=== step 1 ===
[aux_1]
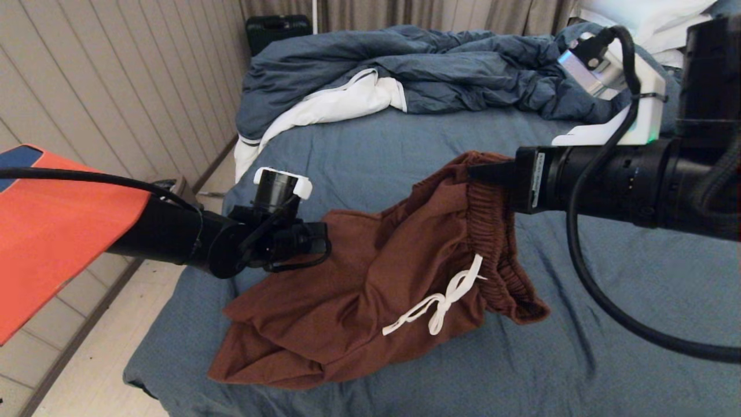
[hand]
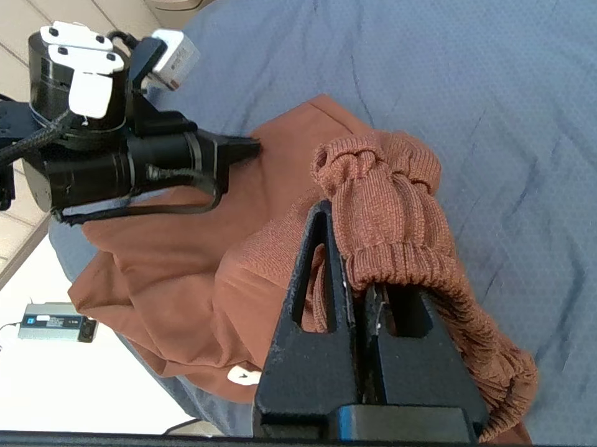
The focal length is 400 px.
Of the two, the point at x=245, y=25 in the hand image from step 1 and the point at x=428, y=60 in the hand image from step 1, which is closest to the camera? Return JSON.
{"answer": "point at x=428, y=60 in the hand image from step 1"}
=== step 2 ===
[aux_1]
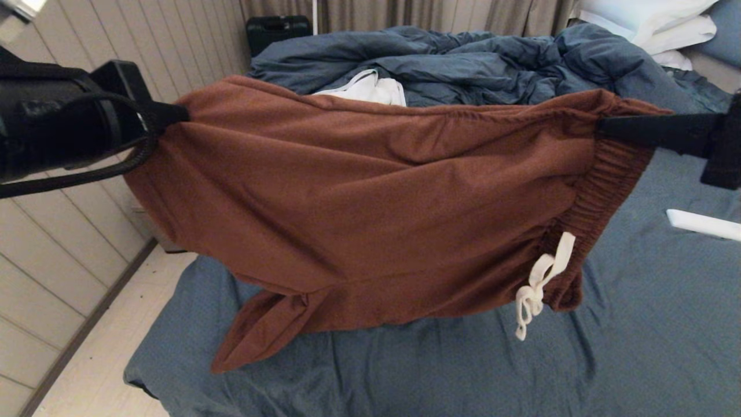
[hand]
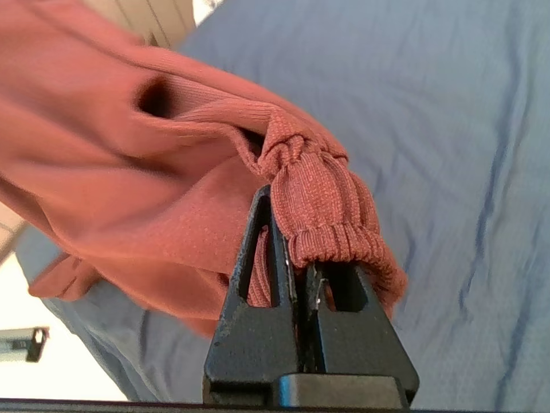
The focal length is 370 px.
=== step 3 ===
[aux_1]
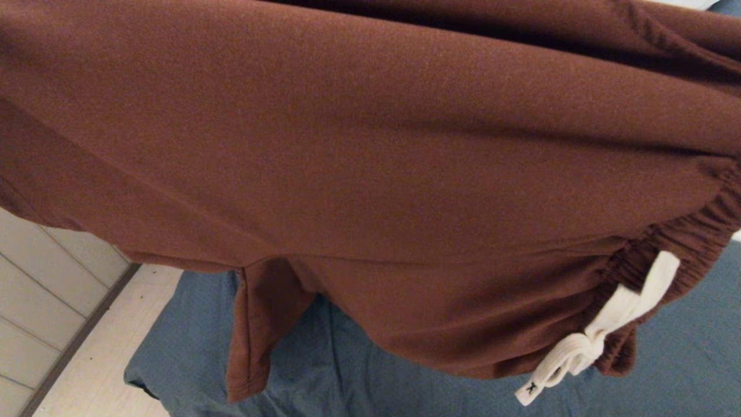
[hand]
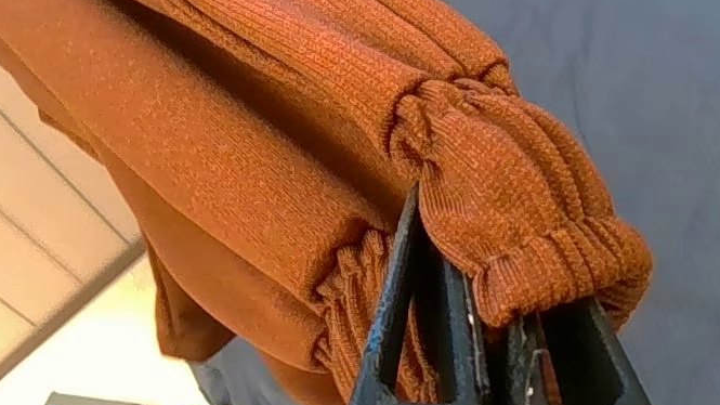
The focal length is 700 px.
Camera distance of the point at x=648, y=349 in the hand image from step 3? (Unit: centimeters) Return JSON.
{"answer_cm": 50.1}
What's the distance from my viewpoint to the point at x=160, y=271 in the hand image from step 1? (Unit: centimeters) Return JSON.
{"answer_cm": 41.0}
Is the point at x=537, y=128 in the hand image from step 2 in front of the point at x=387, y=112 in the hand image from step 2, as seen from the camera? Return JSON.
{"answer": true}
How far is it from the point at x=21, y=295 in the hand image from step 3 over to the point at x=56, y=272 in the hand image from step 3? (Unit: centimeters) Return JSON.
{"answer_cm": 7.8}
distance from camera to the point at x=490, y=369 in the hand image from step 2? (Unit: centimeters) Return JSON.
{"answer_cm": 36.8}
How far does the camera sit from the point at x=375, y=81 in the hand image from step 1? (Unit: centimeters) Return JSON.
{"answer_cm": 46.7}
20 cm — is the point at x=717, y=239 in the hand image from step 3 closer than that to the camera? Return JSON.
{"answer": false}
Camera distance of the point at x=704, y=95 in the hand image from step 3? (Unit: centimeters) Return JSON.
{"answer_cm": 62.5}
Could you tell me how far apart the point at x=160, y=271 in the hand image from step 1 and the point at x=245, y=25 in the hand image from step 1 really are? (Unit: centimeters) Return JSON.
{"answer_cm": 35.7}
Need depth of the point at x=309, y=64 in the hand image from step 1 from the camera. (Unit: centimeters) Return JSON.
{"answer_cm": 49.8}
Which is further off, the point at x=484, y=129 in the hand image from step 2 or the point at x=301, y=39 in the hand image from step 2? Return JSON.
{"answer": "point at x=301, y=39 in the hand image from step 2"}
